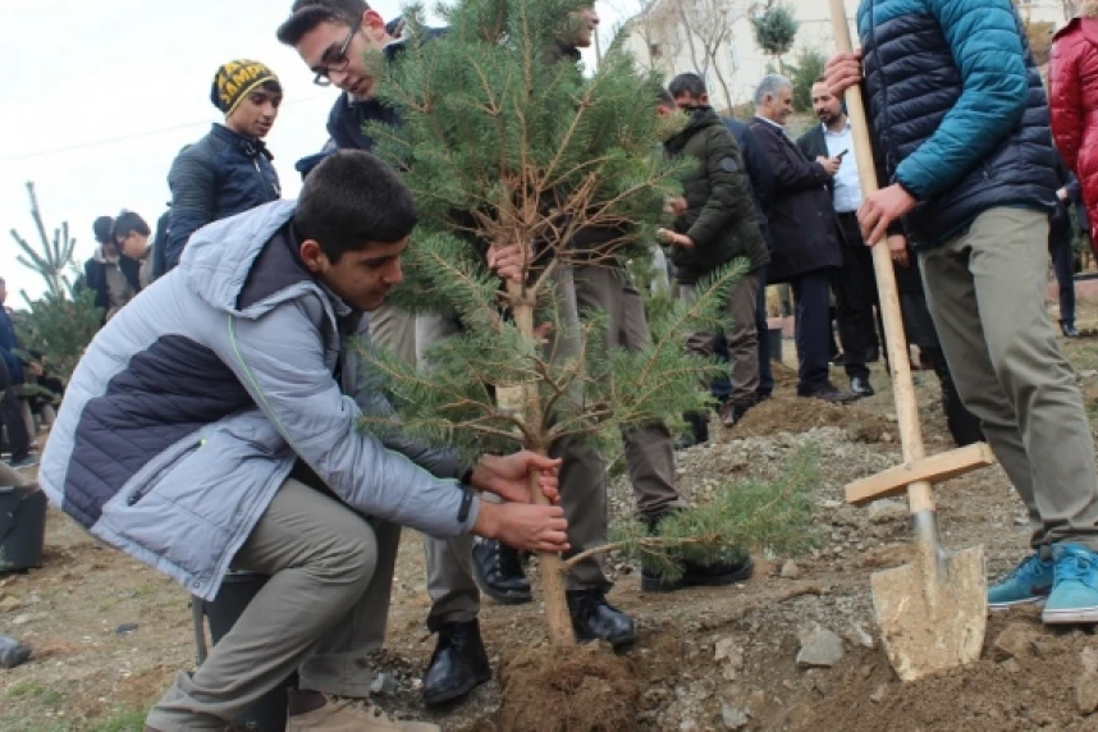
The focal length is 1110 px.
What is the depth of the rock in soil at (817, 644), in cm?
294.5
